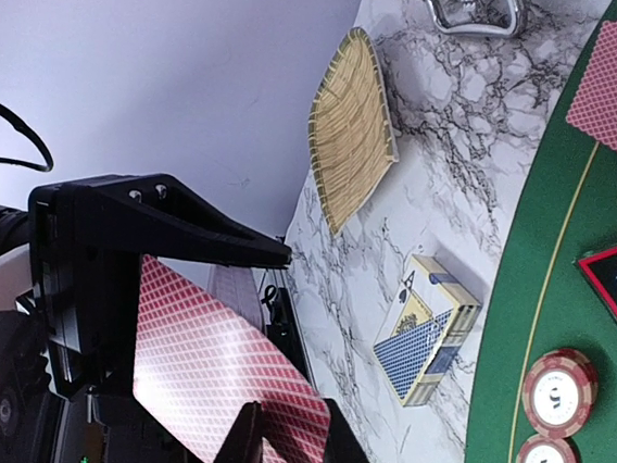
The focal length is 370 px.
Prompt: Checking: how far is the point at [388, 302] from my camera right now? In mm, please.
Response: about 318 mm

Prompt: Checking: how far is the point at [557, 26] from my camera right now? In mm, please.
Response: about 167 mm

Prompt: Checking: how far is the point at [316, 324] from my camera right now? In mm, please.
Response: about 459 mm

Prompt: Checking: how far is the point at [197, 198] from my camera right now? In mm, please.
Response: about 162 mm

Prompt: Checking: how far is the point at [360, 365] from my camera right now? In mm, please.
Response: about 345 mm

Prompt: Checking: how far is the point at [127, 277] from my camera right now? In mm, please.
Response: about 156 mm

